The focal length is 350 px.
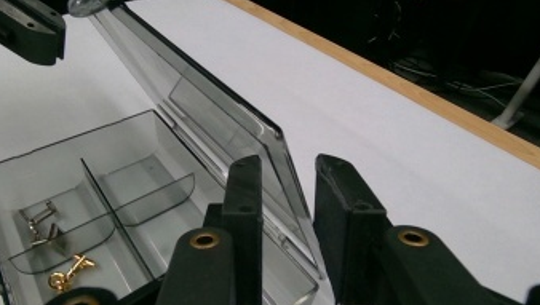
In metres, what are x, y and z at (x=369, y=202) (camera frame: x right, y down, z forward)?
(0.022, 0.011, 0.077)

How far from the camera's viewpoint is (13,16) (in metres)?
0.171

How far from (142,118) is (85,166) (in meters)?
0.053

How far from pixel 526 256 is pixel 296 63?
0.302m

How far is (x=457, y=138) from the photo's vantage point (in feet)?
1.132

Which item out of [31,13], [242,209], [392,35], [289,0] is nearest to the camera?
[242,209]

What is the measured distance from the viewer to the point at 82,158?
0.246 metres

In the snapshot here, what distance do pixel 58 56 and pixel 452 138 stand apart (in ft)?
1.106

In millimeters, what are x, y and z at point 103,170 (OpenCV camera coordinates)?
(-129, 14, 265)

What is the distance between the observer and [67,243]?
206 mm

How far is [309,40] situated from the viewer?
51.9 cm

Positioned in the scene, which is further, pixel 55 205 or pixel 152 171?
pixel 152 171

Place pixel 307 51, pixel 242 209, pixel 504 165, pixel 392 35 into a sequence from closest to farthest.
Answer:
1. pixel 242 209
2. pixel 504 165
3. pixel 307 51
4. pixel 392 35

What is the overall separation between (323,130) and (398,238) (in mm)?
274

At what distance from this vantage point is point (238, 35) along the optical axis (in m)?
0.477

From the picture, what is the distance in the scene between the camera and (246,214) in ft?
0.234

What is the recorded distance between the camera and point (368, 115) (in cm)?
36.2

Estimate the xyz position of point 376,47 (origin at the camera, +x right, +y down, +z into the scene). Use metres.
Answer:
(0.539, -0.535, 1.788)

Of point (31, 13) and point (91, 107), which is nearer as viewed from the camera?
point (31, 13)

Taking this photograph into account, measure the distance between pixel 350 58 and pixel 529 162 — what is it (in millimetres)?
248

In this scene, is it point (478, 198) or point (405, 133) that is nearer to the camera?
point (478, 198)

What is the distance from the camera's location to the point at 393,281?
2.56 inches

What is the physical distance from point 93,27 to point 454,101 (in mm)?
1632
